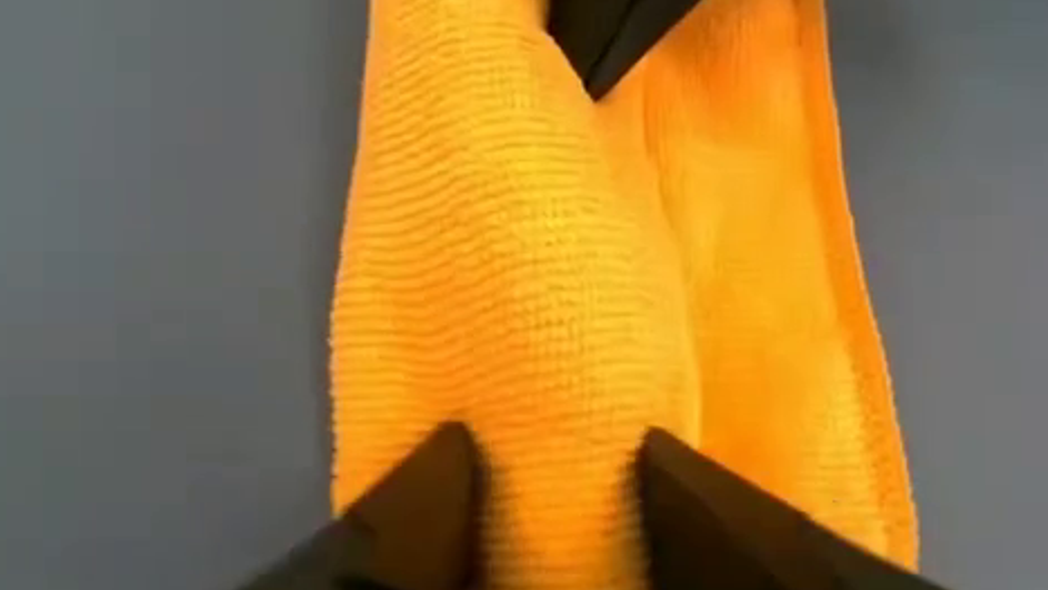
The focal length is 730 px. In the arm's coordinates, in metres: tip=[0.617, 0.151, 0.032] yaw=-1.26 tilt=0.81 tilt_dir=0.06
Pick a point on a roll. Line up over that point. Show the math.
Roll: pixel (553, 487)
Where the gripper would land: (542, 456)
Gap right in the image ≈ -0.004 m
Gap up in the image ≈ -0.008 m
Image right, in the arm's axes = (cos(yaw), sin(yaw)) = (cos(-1.26), sin(-1.26)) = (0.306, -0.952)
Image up, in the arm's axes = (-sin(yaw), cos(yaw)) = (0.952, 0.306)
Move = gap right * image right + gap up * image up = -0.004 * (0.306, -0.952) + (-0.008) * (0.952, 0.306) = (-0.009, 0.001) m
Goal = tip + move = (0.617, 0.151) + (-0.009, 0.001) = (0.608, 0.152) m
Distance to move = sqrt((-0.009)^2 + 0.001^2) = 0.009 m
Lined up to begin with (within 0.02 m)? 0.009 < 0.02, so yes
